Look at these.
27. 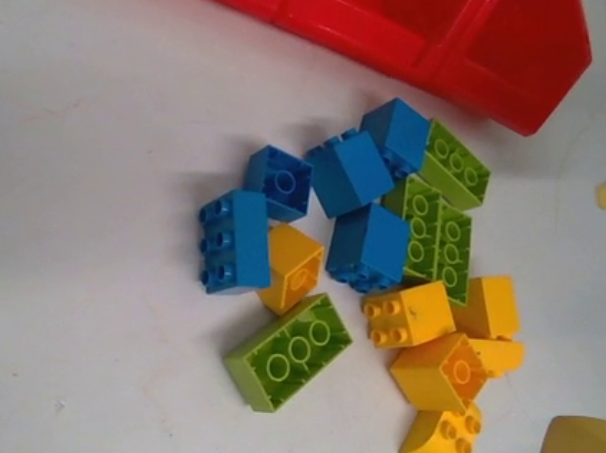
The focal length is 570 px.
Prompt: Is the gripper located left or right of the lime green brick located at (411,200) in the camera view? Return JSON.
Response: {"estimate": "left"}

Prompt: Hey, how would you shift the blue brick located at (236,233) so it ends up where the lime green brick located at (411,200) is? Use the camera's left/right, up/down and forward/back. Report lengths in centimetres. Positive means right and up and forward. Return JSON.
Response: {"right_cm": 10.8, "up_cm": 2.2, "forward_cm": 8.3}

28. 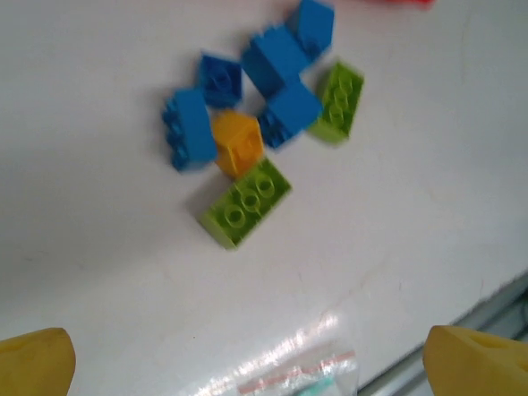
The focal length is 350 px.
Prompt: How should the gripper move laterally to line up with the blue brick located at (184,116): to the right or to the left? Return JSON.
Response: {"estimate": "left"}

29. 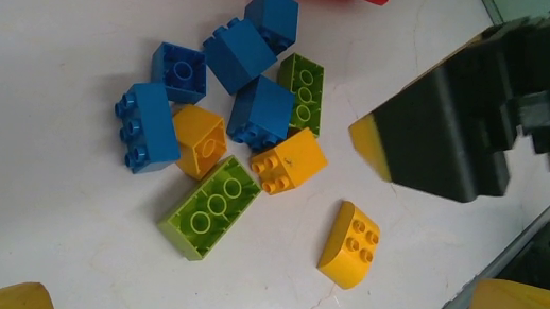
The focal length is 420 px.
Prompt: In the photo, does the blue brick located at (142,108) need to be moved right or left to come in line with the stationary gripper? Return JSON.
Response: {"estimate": "right"}

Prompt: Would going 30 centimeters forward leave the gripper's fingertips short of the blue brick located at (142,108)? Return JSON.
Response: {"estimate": false}

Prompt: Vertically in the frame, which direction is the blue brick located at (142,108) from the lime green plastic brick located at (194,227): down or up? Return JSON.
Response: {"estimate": "up"}

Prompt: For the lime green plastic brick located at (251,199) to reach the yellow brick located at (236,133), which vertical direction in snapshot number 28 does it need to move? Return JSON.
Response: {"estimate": "up"}

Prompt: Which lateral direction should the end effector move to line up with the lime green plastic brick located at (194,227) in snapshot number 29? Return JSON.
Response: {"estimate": "left"}

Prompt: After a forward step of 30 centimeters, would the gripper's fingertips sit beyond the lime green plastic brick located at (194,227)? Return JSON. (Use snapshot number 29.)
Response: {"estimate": true}

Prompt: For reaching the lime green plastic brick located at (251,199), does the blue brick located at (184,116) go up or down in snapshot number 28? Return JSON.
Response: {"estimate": "down"}

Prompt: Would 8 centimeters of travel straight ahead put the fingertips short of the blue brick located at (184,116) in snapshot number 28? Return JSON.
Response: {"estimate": true}

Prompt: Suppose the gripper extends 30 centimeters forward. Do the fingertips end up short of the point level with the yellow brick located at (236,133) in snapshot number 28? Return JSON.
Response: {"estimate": false}

